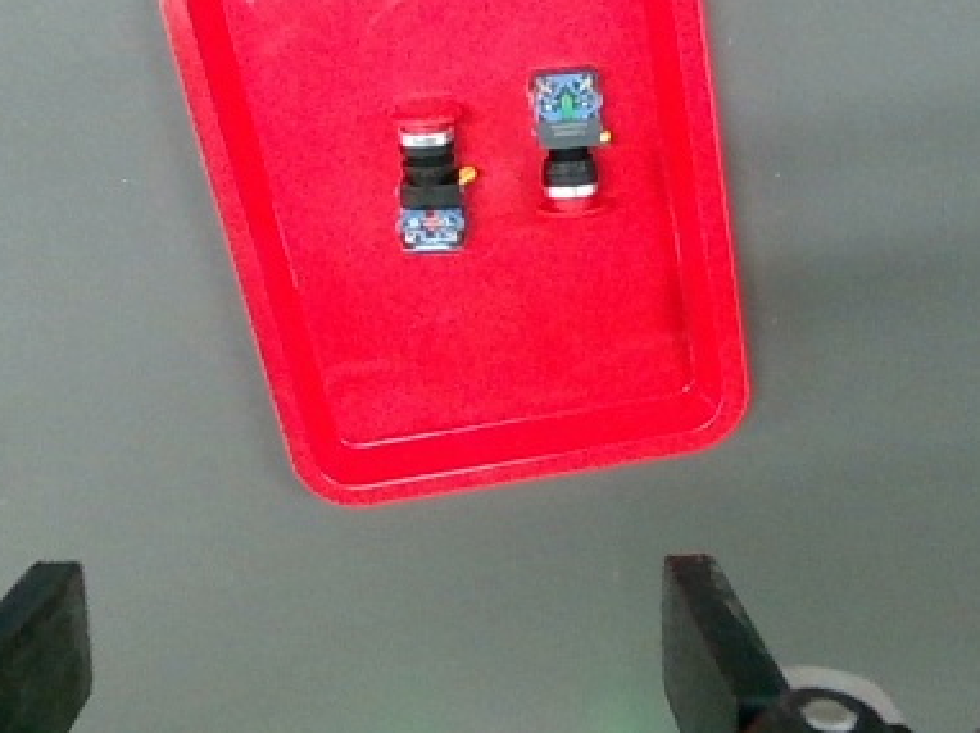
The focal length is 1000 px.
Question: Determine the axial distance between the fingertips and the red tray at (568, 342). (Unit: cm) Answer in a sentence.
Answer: The axial distance from the jaws to the red tray at (568, 342) is 41.5 cm.

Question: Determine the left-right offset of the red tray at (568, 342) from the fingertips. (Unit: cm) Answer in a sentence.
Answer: The horizontal offset in the image from the tool tip to the red tray at (568, 342) is 8.3 cm to the right.

